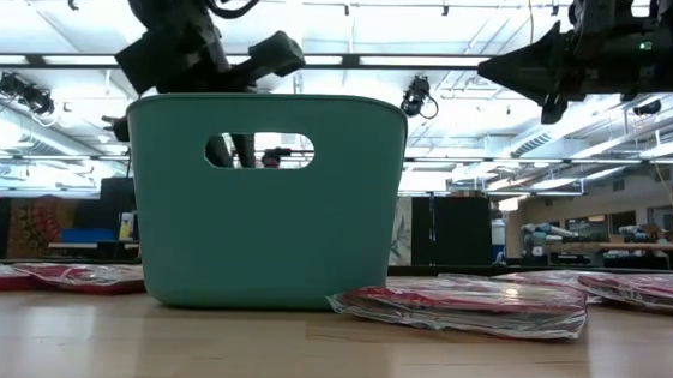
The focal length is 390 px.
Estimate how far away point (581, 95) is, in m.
0.40
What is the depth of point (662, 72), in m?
0.35
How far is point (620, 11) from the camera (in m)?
0.37
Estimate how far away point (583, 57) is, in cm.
33.1
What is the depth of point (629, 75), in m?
0.36
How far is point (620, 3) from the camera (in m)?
0.36
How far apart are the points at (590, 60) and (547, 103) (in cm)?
15.1
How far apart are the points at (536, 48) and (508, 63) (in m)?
0.03
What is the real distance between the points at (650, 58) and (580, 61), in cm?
7.3
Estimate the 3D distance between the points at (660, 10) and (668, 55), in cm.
6.4
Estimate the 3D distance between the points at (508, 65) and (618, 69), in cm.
9.3
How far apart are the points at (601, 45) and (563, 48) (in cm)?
6.0
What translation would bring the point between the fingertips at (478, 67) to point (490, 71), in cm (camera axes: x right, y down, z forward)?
0.7, 0.9, -1.4
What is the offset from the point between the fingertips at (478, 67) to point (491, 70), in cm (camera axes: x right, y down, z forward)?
0.8, 0.8, -1.5
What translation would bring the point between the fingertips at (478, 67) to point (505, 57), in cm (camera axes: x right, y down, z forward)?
1.9, -0.3, -2.2
